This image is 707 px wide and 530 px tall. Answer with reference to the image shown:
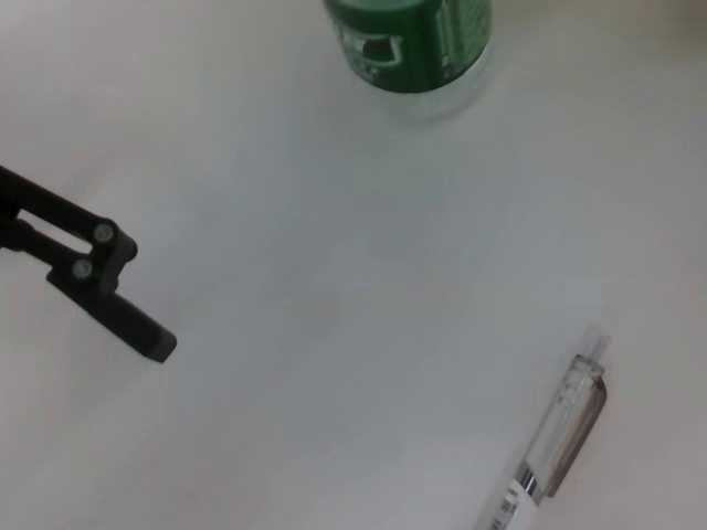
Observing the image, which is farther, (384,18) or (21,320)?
(21,320)

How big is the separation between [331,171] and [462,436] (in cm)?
12.1

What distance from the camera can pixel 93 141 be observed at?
0.315m

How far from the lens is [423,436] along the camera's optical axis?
9.73 inches

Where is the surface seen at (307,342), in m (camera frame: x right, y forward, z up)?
(-0.021, 0.268, -0.031)

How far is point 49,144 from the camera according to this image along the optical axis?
0.320m

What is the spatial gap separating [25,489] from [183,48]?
207 millimetres

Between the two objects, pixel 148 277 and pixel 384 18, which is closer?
pixel 384 18

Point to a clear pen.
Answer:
[563, 436]

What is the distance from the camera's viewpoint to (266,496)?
0.256 metres

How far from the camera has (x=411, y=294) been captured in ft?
0.865

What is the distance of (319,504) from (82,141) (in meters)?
0.198

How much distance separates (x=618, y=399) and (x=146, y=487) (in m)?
0.182

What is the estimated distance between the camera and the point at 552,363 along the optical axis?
0.242m

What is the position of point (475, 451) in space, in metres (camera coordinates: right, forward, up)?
(0.041, 0.240, -0.066)

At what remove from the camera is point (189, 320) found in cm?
28.2

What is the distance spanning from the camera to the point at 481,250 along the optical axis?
0.263 metres
